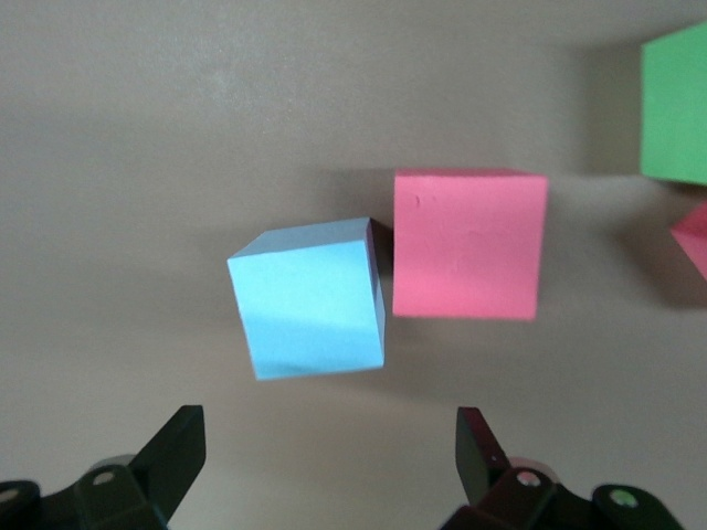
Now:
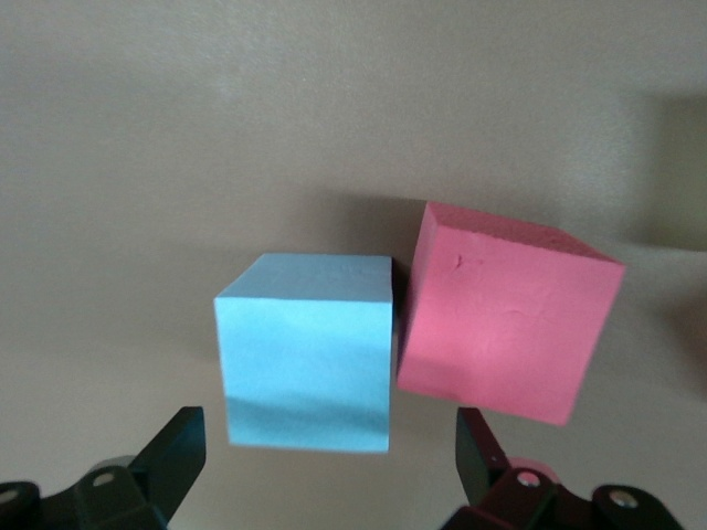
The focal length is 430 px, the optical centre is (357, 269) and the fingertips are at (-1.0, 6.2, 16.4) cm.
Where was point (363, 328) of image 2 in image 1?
[346, 264]
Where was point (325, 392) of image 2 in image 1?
[324, 323]
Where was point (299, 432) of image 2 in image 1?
[307, 360]
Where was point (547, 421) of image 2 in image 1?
[518, 316]
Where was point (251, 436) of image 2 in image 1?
[272, 371]
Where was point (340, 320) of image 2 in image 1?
[330, 260]
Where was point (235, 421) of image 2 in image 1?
[258, 359]
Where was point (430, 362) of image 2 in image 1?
[414, 287]
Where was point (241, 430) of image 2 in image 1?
[263, 366]
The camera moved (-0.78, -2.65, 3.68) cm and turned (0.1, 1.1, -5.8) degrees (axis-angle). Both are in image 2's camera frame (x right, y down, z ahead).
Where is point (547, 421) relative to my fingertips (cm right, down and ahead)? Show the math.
In image 1: (518, 316)
Lens distortion: small
Without the rotation = (518, 316) rotated by (-0.1, -1.1, 5.8) degrees = (503, 332)
Parallax in y = 332 − 421 = -89 px
Pixels from centre = 332 − 269 = 63 px
Depth = (focal length × move down − pixels from centre × move ahead) ÷ parallax = (430 × (-2.65) − 63 × 3.68) ÷ (-89) = (-1139.5 − 231.84) ÷ (-89) = -1371.34 ÷ (-89) = 15.4 cm
Right of the camera = (x − centre x) × depth ÷ focal length = (547 − 357) × 15.4 ÷ 430 = 6.8 cm
Down from the camera = (y − centre y) × depth ÷ focal length = (421 − 269) × 15.4 ÷ 430 = 5.4 cm
Offset = (right, down, depth) − fingertips = (6.8, 5.4, 15.4) − (-1.0, 6.2, 16.4) = (7.8, -0.8, -1.0) cm
Between the fingers? no
